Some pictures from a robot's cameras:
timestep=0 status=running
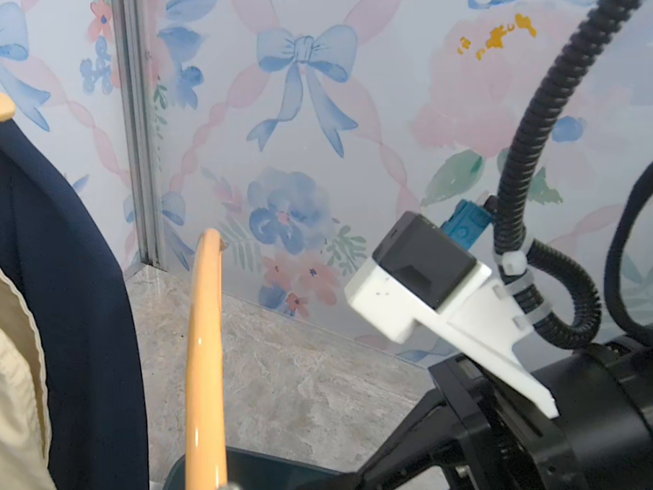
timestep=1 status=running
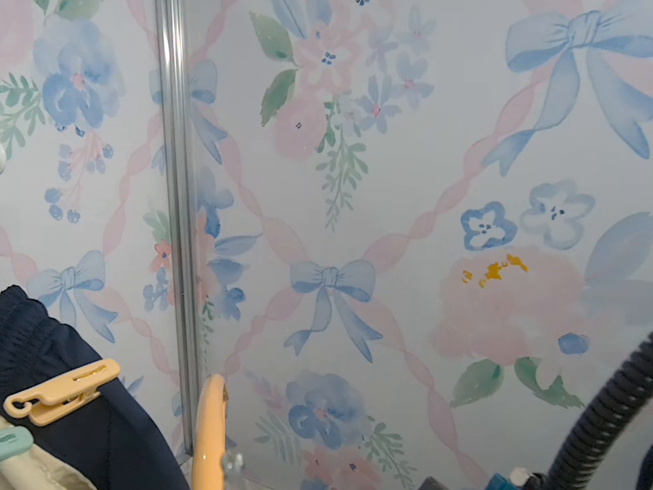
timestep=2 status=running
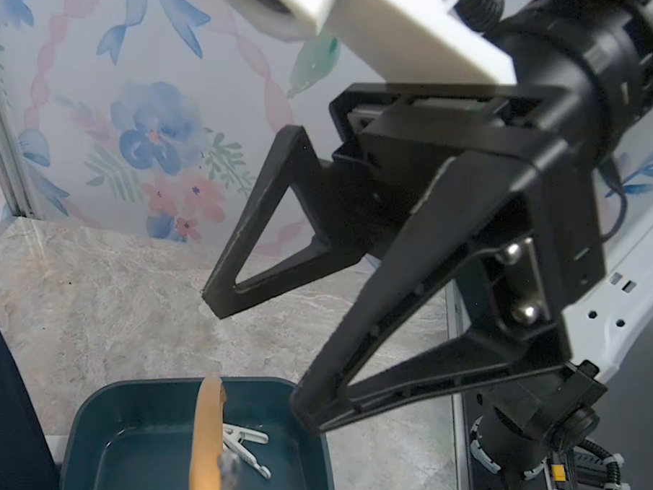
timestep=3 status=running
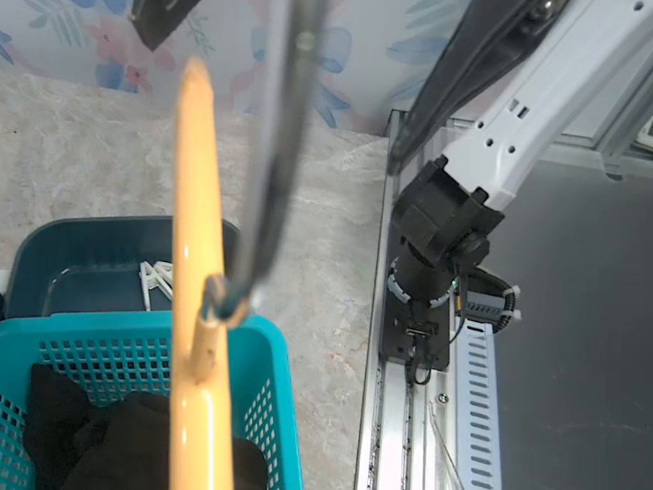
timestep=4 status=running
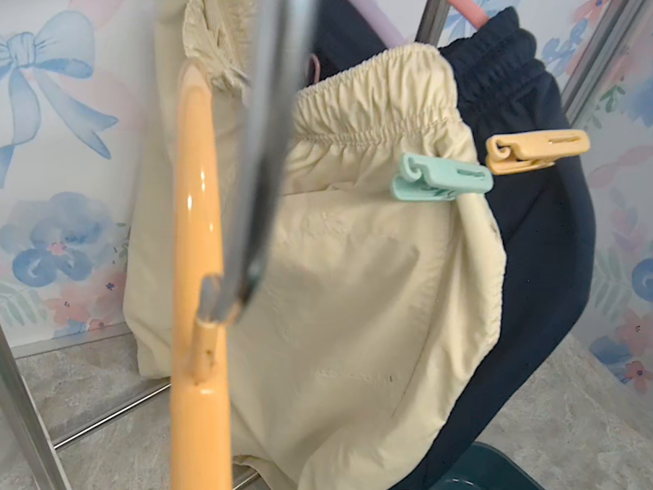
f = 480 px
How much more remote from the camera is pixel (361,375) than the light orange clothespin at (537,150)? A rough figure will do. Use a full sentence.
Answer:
Behind the light orange clothespin at (537,150), at a greater camera distance, sits pixel (361,375), by 8 centimeters.
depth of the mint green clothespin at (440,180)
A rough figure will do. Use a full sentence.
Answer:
The estimated depth of the mint green clothespin at (440,180) from the camera is 26 centimeters.
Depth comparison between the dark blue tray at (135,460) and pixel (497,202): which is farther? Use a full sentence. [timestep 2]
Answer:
Of the pair the dark blue tray at (135,460) and pixel (497,202), the one farther out is the dark blue tray at (135,460).
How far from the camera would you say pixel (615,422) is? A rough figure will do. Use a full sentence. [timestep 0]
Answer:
Looking through the camera, pixel (615,422) is about 21 centimeters away.
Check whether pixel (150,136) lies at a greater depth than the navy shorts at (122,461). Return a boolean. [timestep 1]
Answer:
True
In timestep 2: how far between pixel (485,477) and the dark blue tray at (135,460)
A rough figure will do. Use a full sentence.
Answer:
The 3D distance between pixel (485,477) and the dark blue tray at (135,460) comes to 36 centimeters.
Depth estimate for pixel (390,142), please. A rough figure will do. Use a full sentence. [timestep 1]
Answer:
Pixel (390,142) has a depth from the camera of 72 centimeters.
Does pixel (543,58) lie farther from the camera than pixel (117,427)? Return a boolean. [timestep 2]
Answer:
False
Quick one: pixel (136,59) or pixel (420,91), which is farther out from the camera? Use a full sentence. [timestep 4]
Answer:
Of pixel (420,91) and pixel (136,59), the more distant from the viewpoint is pixel (136,59).
